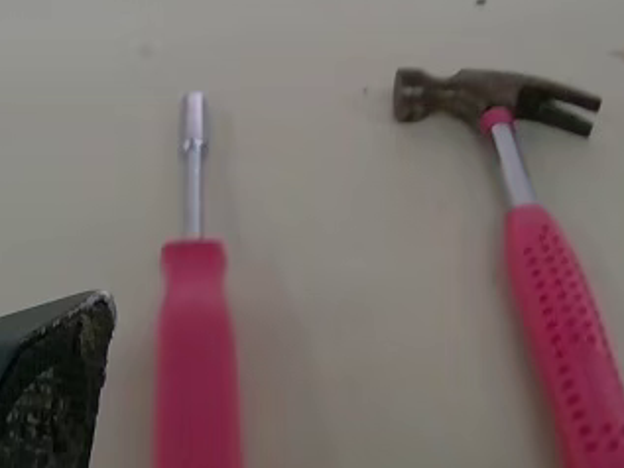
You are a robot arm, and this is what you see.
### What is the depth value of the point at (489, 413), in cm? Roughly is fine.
About 18 cm.

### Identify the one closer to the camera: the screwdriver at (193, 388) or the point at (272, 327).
The screwdriver at (193, 388).

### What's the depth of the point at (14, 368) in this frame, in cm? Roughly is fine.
About 7 cm.

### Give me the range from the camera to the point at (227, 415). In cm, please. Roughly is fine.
About 16 cm.

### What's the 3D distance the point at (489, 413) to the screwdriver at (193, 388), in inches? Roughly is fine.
About 3 in.

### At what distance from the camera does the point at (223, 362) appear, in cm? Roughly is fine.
About 17 cm.

